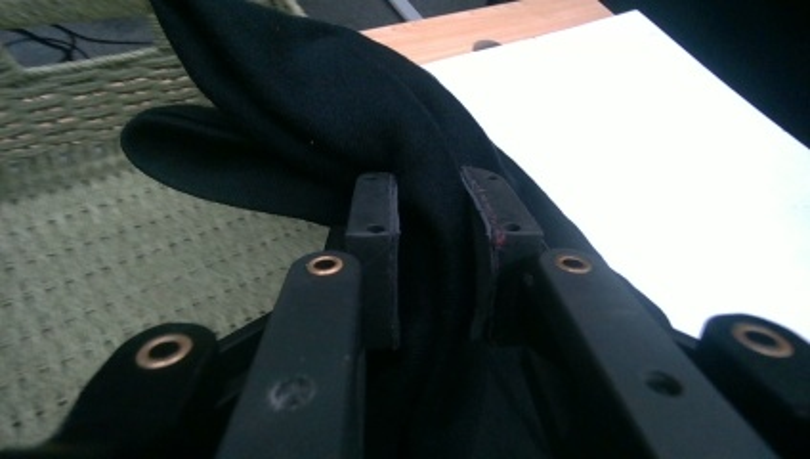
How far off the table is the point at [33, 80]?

6.4 centimeters

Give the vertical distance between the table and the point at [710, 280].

0.0 centimeters

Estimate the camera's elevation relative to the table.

28.1 centimeters

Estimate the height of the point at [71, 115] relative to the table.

3.4 centimeters

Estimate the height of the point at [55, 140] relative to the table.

1.7 centimeters

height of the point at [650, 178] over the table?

0.0 centimeters

